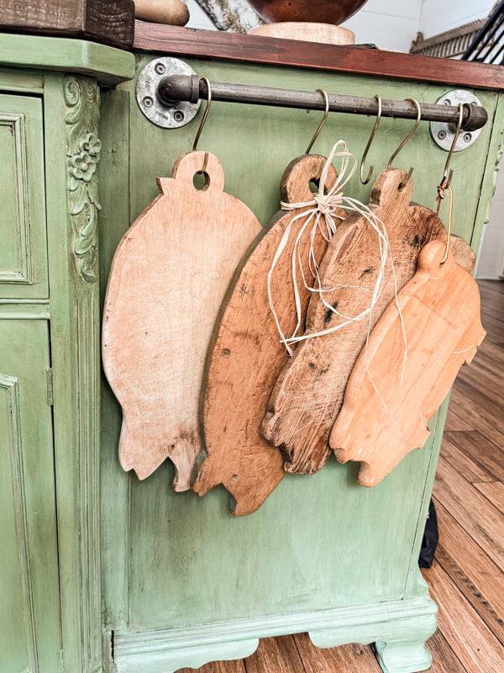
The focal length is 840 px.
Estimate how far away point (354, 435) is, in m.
1.14
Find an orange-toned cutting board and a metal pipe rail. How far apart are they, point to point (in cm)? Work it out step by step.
Orange-toned cutting board: at (254, 354), depth ≈ 108.4 cm
Metal pipe rail: at (313, 100), depth ≈ 100.7 cm
Difference in the image plane ≈ 31.3 cm
Depth difference = 108.4 − 100.7 = 7.7 cm
Distance = √(difference in the image plane² + depth difference²) = √(31.3² + 7.7²) = 32.2 cm
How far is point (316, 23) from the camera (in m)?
1.08
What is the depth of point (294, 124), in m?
1.08
